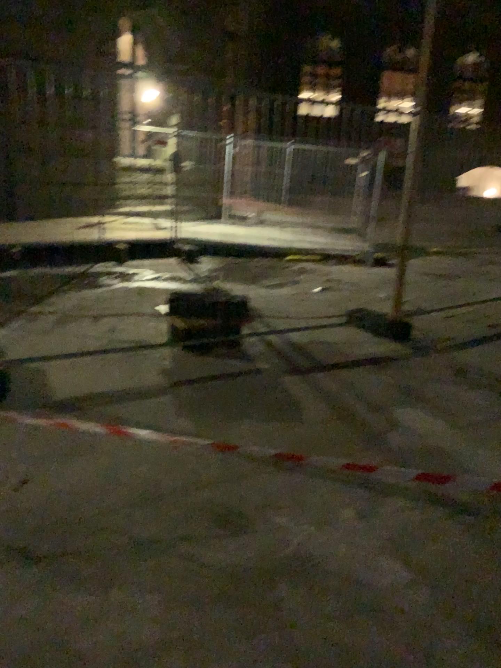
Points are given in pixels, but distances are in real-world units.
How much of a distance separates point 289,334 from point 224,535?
2.74m

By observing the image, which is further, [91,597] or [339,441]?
[339,441]

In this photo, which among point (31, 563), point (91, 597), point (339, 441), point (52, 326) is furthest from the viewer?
point (52, 326)

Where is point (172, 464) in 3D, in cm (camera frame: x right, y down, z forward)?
(-37, 66, 268)

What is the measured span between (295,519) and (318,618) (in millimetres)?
524

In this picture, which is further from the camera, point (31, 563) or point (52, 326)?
point (52, 326)

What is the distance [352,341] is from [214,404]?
5.64 ft

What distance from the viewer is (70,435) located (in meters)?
2.89

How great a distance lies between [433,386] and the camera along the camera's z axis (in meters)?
3.83

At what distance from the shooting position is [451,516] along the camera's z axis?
92.9 inches

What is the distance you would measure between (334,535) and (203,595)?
601 millimetres

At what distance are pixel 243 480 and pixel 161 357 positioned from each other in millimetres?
1711

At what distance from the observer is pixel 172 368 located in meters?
3.92

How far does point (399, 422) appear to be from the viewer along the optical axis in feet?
10.6

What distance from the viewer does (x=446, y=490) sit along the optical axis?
2518mm

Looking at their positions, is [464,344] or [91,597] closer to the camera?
[91,597]

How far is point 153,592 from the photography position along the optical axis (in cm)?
186

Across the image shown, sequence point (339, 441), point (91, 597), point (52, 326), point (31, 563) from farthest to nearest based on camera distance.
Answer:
1. point (52, 326)
2. point (339, 441)
3. point (31, 563)
4. point (91, 597)

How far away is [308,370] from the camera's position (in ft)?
13.1

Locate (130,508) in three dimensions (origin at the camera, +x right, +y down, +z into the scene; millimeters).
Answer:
(-496, 758, 2311)

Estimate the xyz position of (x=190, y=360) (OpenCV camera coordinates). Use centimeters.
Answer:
(-43, 25, 409)

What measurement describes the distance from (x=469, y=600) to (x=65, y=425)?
2.11 meters

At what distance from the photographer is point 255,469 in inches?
105
